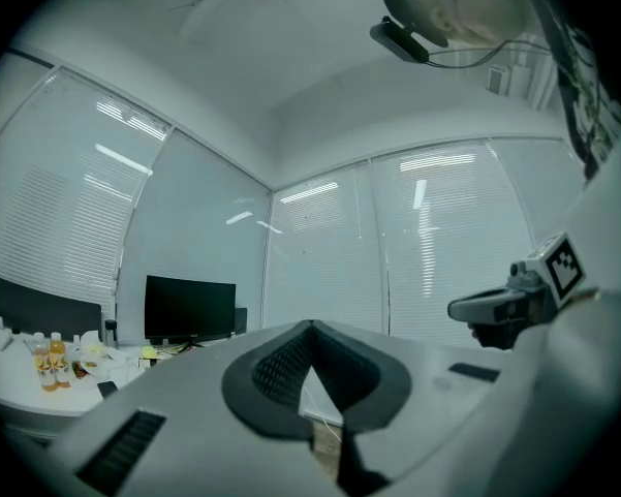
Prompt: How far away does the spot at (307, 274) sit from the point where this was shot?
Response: approximately 1383mm

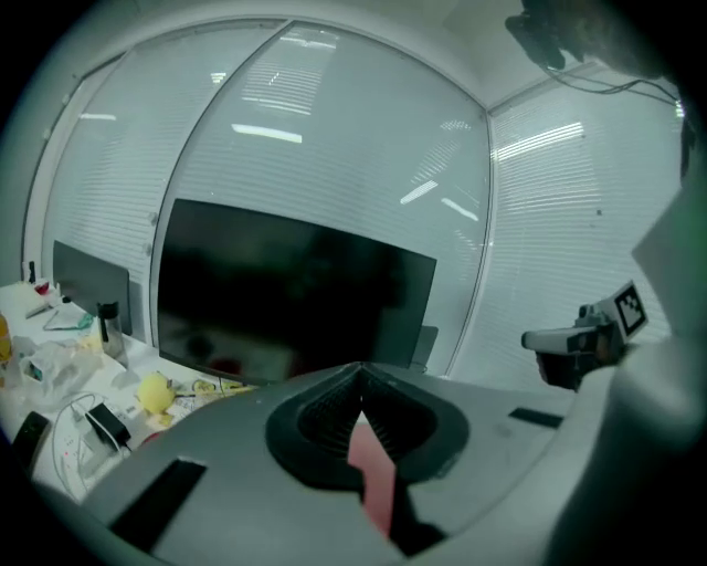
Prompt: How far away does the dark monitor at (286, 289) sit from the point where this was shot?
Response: approximately 301mm

